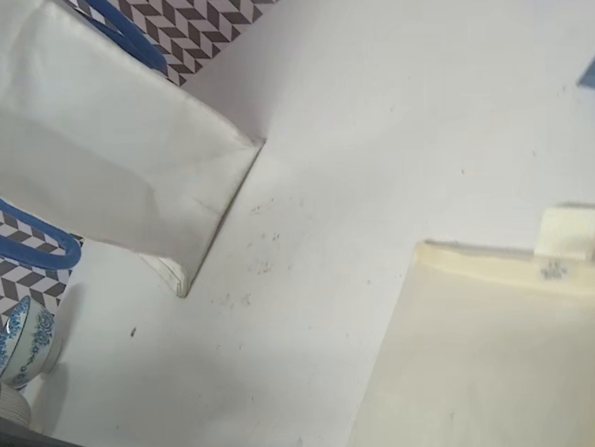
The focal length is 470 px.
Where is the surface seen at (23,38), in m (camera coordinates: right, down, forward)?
(-0.188, -0.117, 0.349)

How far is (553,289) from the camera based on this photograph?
17.4cm

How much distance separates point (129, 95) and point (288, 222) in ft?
0.520

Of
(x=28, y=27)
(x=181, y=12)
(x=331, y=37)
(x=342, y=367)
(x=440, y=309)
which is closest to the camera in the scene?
(x=440, y=309)

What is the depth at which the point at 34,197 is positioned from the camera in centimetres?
35.4

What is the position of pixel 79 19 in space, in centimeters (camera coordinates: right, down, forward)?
(-15.4, -13.3, 35.9)

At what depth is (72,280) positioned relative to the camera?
0.690 metres

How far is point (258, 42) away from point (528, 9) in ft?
1.114

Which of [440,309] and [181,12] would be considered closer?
[440,309]

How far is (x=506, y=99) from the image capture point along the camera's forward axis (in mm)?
242

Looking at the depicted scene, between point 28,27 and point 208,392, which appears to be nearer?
point 208,392

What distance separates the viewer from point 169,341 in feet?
1.290

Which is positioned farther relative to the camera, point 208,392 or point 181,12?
point 181,12

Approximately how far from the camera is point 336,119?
1.162 feet

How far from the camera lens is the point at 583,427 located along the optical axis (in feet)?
0.477

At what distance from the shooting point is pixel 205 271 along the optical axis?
40.3cm

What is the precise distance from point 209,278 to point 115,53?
0.569 ft

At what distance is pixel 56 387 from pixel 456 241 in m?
0.511

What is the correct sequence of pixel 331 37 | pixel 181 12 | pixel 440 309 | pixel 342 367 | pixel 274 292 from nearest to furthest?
pixel 440 309, pixel 342 367, pixel 274 292, pixel 331 37, pixel 181 12

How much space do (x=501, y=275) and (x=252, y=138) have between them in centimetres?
28.4

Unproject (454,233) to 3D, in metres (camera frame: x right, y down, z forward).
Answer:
(0.079, 0.006, 0.225)

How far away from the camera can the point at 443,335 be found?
20.2 centimetres

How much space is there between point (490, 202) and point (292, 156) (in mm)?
192
